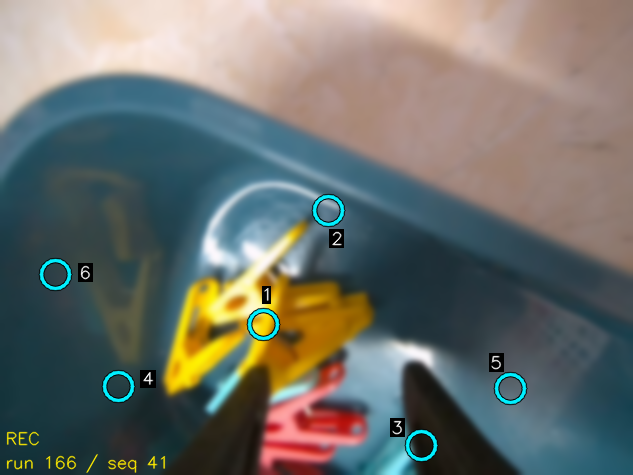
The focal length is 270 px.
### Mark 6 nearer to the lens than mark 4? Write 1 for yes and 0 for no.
1

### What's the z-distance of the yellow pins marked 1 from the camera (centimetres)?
9.6

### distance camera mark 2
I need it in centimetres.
10.6

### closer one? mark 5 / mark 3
mark 3

